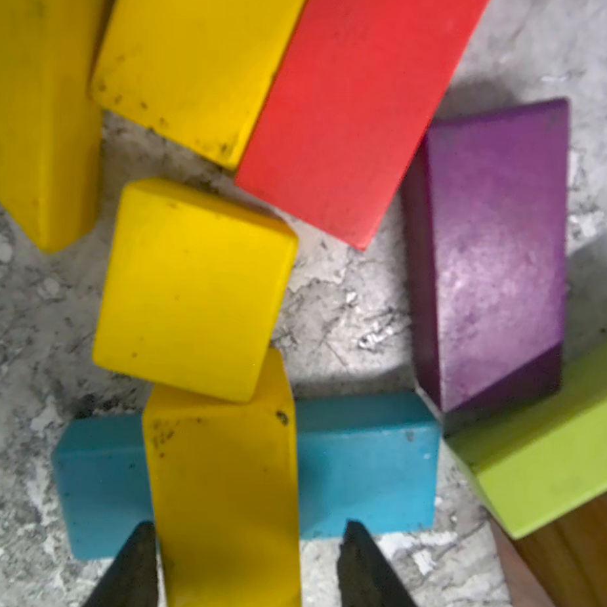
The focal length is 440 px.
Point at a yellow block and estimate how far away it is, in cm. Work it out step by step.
Position in the image: (222, 459)
Edges: (155, 516), (297, 504)
Apparent span = sqrt((297 - 155)^2 + (516 - 504)^2) = 143 px
Physical span: about 2.7 cm
Distance from the camera = focal length * physical span / apparent span = 440 * 2.7 / 143 = 8.3 cm
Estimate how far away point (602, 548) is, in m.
0.10
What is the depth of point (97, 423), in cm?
10.4
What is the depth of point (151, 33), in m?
0.07
